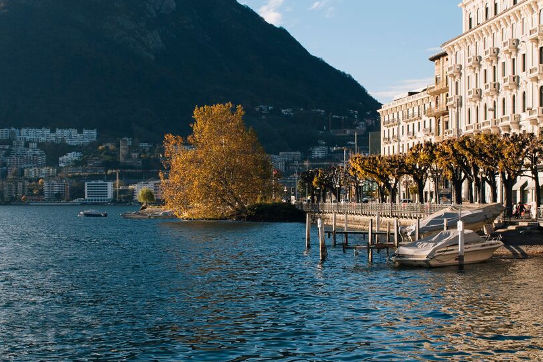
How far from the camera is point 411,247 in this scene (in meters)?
52.5

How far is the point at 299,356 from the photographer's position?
22.1 m

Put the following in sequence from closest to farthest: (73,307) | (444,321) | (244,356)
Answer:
(244,356), (444,321), (73,307)

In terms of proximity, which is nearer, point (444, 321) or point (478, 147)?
point (444, 321)

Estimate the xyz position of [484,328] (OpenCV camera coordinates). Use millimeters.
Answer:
(6589, 4582, 26303)

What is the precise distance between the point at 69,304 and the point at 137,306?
3.13 meters

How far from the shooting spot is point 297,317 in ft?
96.7

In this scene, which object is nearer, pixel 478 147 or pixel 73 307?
pixel 73 307

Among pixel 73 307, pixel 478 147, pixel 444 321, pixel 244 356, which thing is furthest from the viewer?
pixel 478 147

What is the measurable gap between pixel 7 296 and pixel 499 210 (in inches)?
1515

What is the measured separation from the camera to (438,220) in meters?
62.3

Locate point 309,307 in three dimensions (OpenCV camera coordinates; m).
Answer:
(1.43, 4.82, 32.31)

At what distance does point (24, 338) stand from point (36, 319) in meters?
4.37

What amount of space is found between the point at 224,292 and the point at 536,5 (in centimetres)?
5408

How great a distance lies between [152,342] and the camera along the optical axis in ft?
80.0

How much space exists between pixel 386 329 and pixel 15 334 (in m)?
11.6

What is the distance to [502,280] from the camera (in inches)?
1641

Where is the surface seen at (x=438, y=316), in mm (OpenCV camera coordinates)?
(5756, 4683, 29309)

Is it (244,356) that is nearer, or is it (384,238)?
(244,356)

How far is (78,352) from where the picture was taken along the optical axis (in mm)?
22895

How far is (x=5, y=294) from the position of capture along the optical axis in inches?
1495

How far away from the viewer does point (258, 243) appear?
75403 millimetres

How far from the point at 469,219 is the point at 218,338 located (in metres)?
38.0
